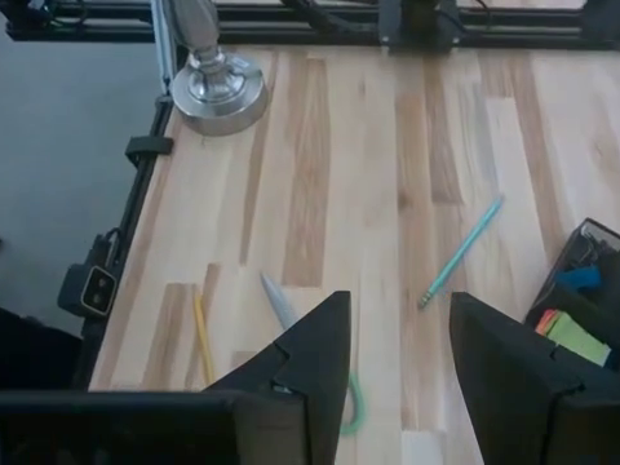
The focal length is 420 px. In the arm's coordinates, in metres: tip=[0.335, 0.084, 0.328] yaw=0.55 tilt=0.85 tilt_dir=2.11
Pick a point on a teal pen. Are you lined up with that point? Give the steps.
Teal pen: at (487, 217)
Spot straight below the gripper: (367, 417)
Error right in the image ≈ 0.149 m
Error up in the image ≈ 0.229 m
Image right, in the arm's axes = (cos(yaw), sin(yaw)) = (cos(0.55), sin(0.55)) = (0.853, 0.523)
Image up, in the arm's axes = (-sin(yaw), cos(yaw)) = (-0.523, 0.853)
Move = error right × image right + error up × image up = 0.149 × (0.853, 0.523) + 0.229 × (-0.523, 0.853) = (0.007, 0.273) m
New position = tip + move = (0.335, 0.084) + (0.007, 0.273) = (0.342, 0.357) m
Length of the move = √(0.007² + 0.273²) = 0.273 m
Lined up (within 0.02 m)? 0.273 ≥ 0.02, so no
